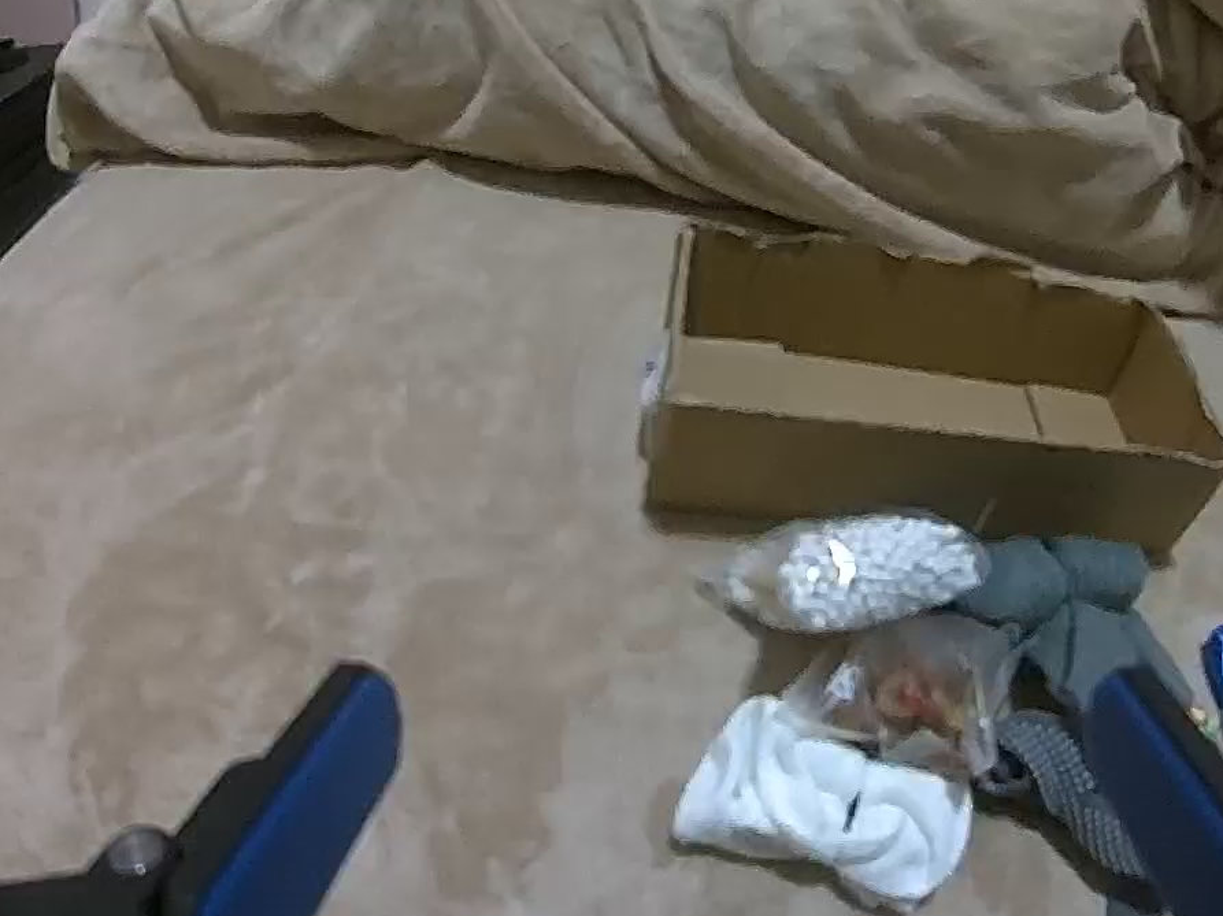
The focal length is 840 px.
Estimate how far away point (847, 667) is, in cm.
26.8
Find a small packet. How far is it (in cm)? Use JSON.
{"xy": [916, 690], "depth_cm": 25.9}
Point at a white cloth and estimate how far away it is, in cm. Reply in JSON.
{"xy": [771, 789], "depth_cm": 24.9}
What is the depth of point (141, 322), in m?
0.385
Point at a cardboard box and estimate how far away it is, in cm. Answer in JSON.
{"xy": [831, 375], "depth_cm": 42.5}
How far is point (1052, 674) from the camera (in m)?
0.277
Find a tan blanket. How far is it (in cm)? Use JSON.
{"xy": [1030, 41], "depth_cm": 45.1}
